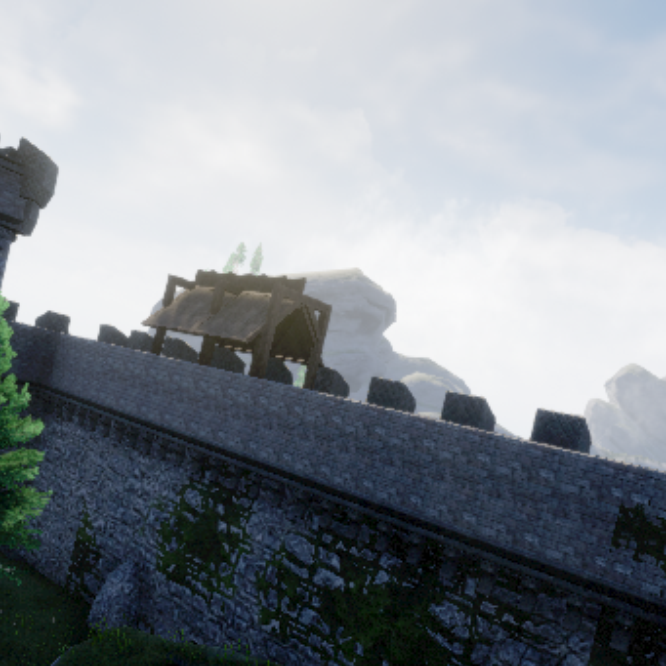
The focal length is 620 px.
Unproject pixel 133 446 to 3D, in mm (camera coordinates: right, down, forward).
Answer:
(-7990, 4623, 23957)

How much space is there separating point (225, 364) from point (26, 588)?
12.2m

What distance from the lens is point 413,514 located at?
52.1ft

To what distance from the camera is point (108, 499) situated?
24371mm

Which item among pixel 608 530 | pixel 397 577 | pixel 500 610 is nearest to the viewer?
pixel 608 530

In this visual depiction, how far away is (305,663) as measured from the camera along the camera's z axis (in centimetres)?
1731

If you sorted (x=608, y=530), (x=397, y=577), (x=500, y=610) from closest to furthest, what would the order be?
(x=608, y=530), (x=500, y=610), (x=397, y=577)

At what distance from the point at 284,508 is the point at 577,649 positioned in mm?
8911

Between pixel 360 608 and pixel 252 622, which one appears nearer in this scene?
pixel 360 608

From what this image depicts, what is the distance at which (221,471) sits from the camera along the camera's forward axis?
20.9 m

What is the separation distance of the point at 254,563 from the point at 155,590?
5.13 metres

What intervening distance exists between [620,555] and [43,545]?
23.8 meters

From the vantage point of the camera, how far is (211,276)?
85.0 feet

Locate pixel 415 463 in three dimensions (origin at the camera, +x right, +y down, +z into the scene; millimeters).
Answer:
(2086, 3512, 16270)

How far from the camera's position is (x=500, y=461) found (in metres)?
15.0

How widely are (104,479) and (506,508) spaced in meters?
17.1

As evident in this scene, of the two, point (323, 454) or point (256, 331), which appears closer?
point (323, 454)

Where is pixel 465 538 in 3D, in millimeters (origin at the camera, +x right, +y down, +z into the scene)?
(3173, 5056, 15030)

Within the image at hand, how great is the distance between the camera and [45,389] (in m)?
28.3

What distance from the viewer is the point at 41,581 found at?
81.2 ft

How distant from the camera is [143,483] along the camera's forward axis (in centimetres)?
2326

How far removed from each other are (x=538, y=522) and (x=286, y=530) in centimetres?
784

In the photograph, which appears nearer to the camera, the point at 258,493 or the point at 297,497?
the point at 297,497
